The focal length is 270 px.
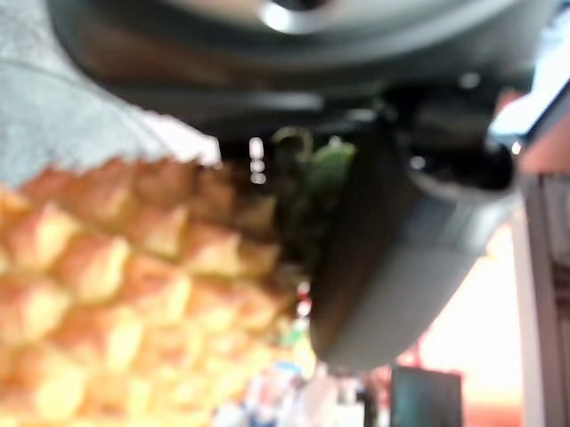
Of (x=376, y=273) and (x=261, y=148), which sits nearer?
(x=376, y=273)

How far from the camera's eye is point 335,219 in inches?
2.94

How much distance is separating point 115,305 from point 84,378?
21mm

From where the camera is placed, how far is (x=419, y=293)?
0.07 m

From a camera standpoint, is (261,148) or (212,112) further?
(261,148)

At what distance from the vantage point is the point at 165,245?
8.1 centimetres

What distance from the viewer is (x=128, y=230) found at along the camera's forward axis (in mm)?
82

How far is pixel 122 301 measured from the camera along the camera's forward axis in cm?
7.8

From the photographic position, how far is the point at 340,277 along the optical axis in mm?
74

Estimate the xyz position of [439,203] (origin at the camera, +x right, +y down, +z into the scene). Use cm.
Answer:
(2.5, -0.4, 4.8)

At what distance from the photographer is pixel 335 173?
0.10 meters

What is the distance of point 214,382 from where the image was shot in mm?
94

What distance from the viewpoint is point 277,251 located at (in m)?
0.09

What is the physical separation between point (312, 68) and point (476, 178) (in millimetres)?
39

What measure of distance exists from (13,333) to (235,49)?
0.09 m

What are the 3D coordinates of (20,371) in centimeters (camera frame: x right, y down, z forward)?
(-7.3, 3.9, 6.9)

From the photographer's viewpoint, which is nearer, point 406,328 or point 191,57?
point 191,57

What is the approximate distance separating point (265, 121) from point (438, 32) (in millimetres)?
37

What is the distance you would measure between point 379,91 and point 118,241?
7.9 centimetres

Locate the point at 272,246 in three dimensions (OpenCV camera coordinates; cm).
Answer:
(-0.9, 0.8, 9.1)
